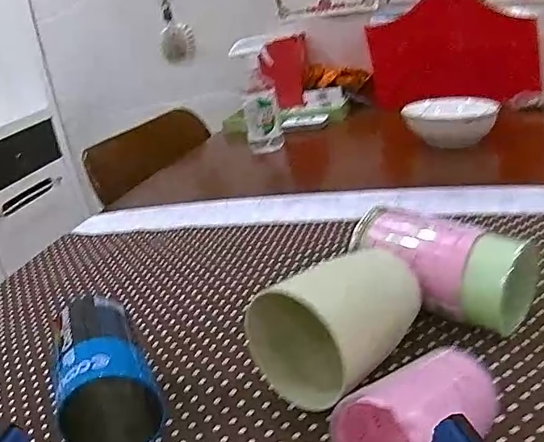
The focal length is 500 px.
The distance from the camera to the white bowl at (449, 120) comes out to 734mm.
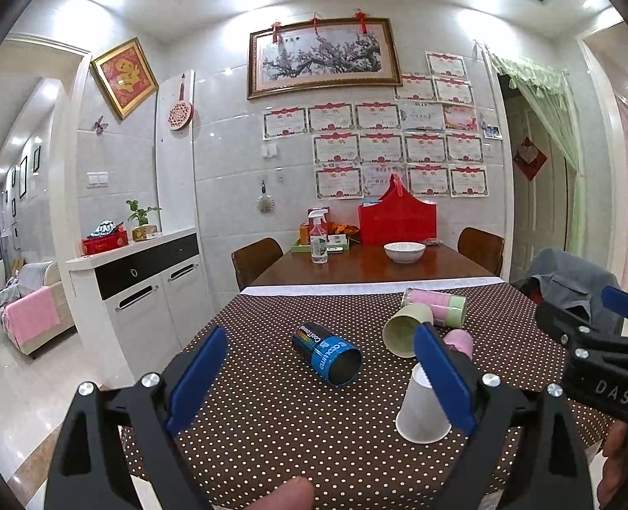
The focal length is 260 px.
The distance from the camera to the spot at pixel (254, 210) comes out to 1575mm.
